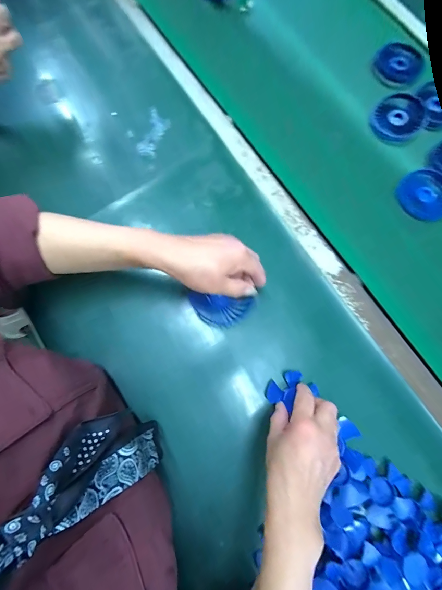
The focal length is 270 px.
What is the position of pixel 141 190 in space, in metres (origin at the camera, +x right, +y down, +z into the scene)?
(-0.128, -0.168, 0.441)

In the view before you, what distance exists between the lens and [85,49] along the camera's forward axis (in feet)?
1.607

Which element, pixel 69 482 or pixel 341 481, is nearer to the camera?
pixel 69 482

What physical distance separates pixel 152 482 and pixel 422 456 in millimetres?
344

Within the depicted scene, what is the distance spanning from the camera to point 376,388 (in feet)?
1.292

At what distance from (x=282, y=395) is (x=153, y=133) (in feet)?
1.511

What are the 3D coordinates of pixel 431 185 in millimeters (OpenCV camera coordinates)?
(346, -180, 451)

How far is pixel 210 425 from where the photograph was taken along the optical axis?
1.415 feet

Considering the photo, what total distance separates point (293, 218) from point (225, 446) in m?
0.372

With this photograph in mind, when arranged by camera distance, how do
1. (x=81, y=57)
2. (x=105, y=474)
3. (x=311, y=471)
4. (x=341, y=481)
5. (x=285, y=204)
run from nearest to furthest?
1. (x=105, y=474)
2. (x=311, y=471)
3. (x=341, y=481)
4. (x=285, y=204)
5. (x=81, y=57)

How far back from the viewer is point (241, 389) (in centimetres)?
43.7

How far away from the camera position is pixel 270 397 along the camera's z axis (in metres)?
0.375

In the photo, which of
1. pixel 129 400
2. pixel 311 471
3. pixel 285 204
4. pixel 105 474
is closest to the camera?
pixel 105 474

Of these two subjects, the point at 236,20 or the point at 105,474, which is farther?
the point at 236,20

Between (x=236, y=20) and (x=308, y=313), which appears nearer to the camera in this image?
(x=308, y=313)

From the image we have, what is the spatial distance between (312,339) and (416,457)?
7.70 inches

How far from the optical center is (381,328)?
409 mm

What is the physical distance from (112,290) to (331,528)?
0.429 meters

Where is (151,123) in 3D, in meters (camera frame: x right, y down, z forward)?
(-0.118, -0.291, 0.465)

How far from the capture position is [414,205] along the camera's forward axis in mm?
442

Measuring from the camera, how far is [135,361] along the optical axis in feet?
1.330

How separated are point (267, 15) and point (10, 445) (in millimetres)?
767

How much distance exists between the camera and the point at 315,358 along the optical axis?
418mm
